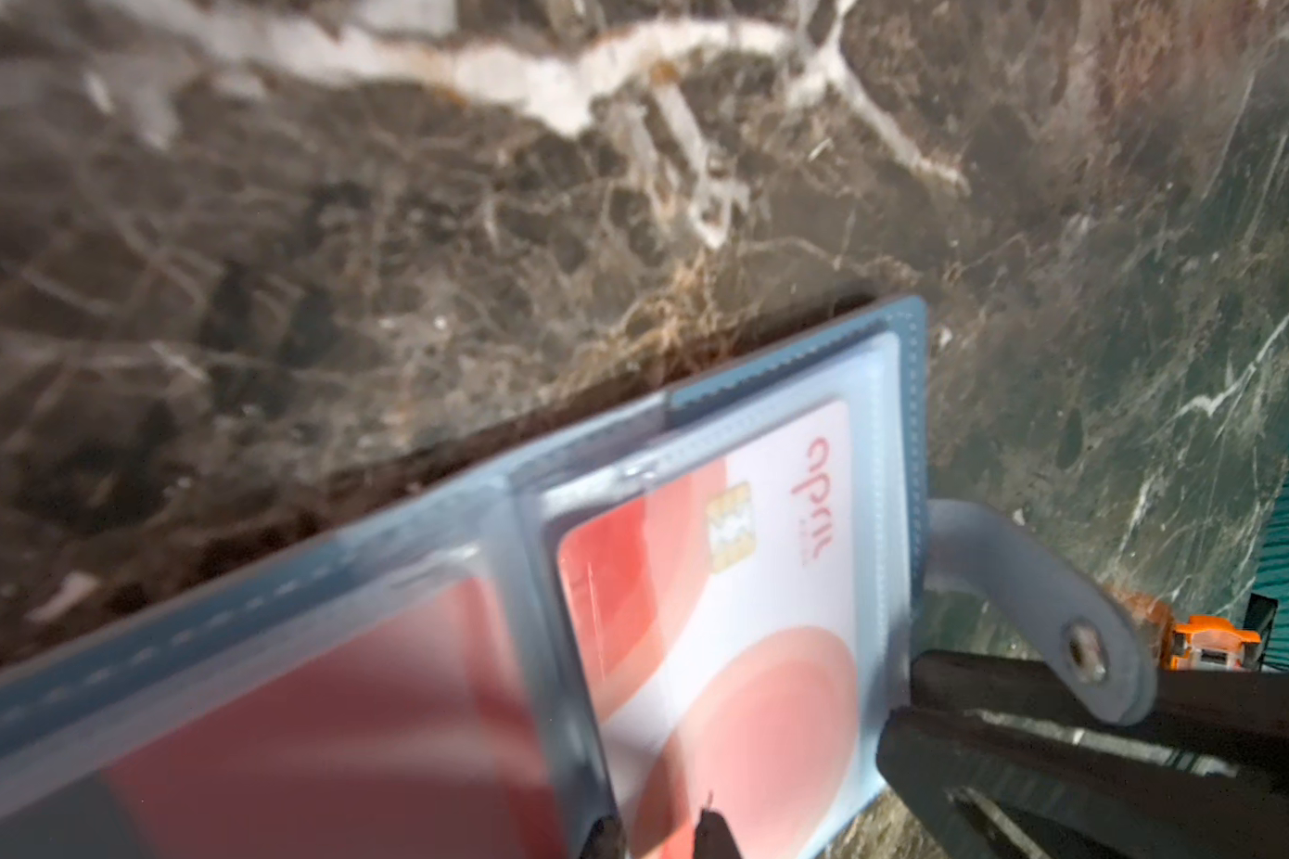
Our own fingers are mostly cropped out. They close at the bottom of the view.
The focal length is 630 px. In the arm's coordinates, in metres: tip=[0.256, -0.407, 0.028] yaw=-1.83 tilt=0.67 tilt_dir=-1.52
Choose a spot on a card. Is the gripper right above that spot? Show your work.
Card: at (706, 577)
Spot straight below the gripper: (639, 841)
Error right in the image ≈ 0.010 m
Error up in the image ≈ 0.039 m
Image right, in the arm's axes = (cos(yaw), sin(yaw)) = (cos(-1.83), sin(-1.83)) = (-0.256, -0.967)
Image up, in the arm's axes = (-sin(yaw), cos(yaw)) = (0.967, -0.256)
Move = error right × image right + error up × image up = 0.010 × (-0.256, -0.967) + 0.039 × (0.967, -0.256) = (0.035, -0.020) m
Target = tip + move = (0.256, -0.407) + (0.035, -0.020) = (0.291, -0.427) m
Length of the move = √(0.035² + (-0.020)²) = 0.040 m
Lined up (within 0.02 m)? 0.040 ≥ 0.02, so no
